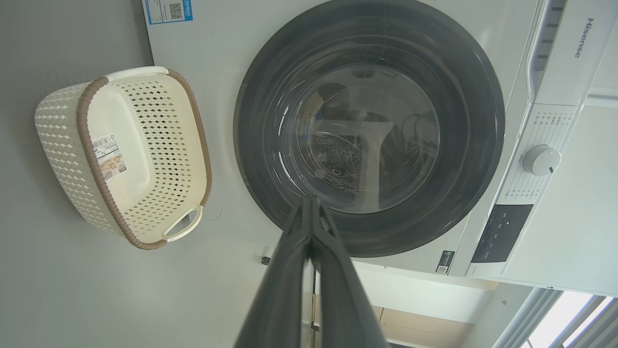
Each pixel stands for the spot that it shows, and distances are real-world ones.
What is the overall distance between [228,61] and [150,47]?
17.3 cm

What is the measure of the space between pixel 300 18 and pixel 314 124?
0.192 m

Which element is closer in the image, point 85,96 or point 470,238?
point 85,96

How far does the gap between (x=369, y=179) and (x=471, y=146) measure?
0.637ft

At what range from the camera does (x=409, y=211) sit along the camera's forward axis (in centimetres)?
47.4

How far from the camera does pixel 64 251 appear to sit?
39.5 cm

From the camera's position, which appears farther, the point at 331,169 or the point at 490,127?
the point at 331,169

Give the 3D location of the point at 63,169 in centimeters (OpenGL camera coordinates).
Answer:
(-31.9, -0.2, -29.6)

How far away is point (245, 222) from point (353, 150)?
1.023ft

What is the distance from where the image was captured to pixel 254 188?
499mm

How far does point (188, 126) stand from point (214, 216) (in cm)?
23.7

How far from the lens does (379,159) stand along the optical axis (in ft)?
1.616

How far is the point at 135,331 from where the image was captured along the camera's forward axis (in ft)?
1.813

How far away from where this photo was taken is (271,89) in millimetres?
435

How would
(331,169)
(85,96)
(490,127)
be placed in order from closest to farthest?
1. (85,96)
2. (490,127)
3. (331,169)

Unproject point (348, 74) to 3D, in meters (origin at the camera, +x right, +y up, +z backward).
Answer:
(0.076, 0.171, -0.432)

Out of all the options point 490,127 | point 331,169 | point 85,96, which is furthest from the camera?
point 331,169

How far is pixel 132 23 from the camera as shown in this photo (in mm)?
469

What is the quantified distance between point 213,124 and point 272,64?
0.188 meters

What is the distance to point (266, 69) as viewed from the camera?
41.6 cm

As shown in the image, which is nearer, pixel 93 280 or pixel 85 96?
pixel 85 96

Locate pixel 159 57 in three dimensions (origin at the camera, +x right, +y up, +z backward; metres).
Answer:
(-0.301, 0.225, -0.472)

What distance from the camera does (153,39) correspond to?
1.516 feet
